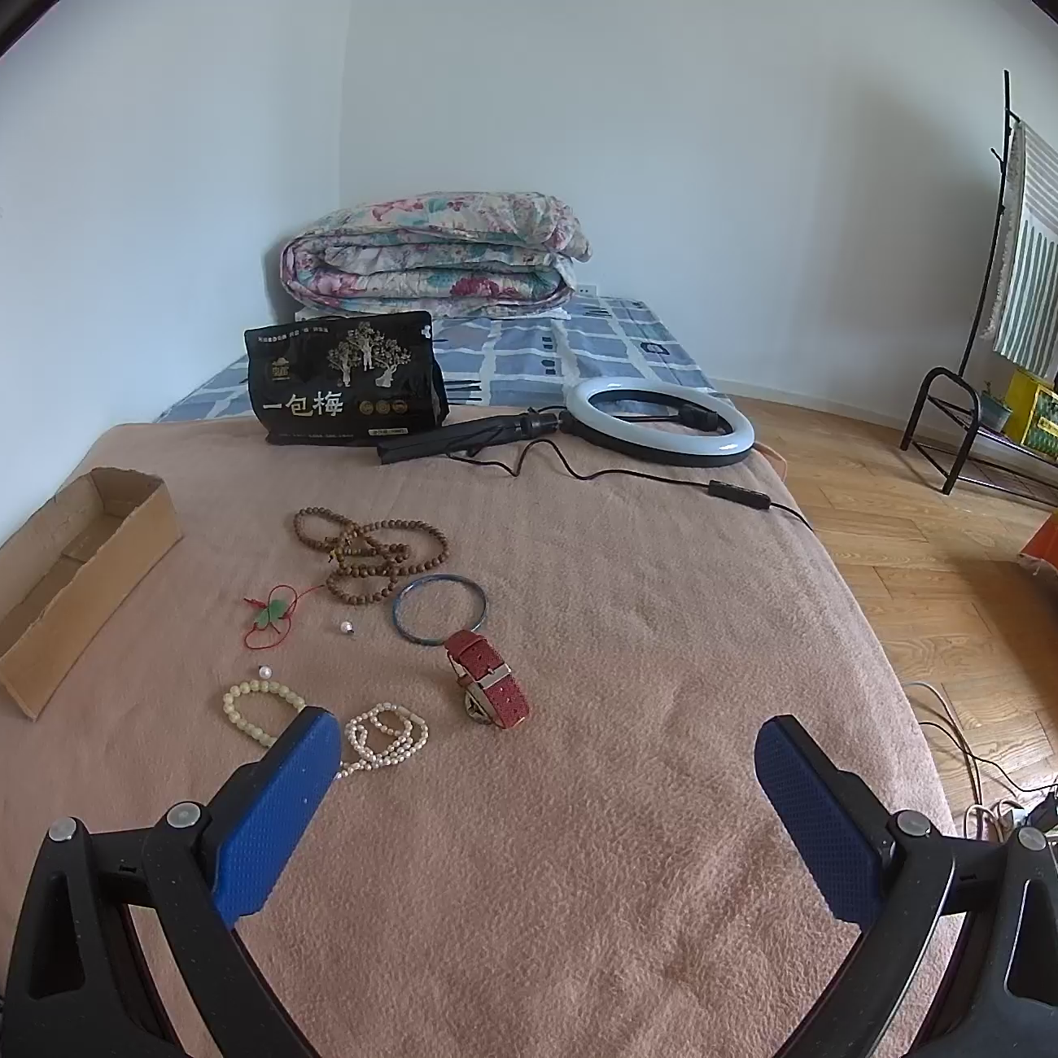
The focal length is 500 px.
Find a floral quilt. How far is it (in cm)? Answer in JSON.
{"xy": [496, 255], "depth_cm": 99.5}
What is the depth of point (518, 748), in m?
0.279
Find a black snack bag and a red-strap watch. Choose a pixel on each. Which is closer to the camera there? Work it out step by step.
Black snack bag: pixel (329, 380), depth ≈ 50.1 cm
Red-strap watch: pixel (496, 699), depth ≈ 25.7 cm
Compare the depths: 25.7 < 50.1
Closer: red-strap watch
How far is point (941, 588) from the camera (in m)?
0.937
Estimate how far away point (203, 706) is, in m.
0.272
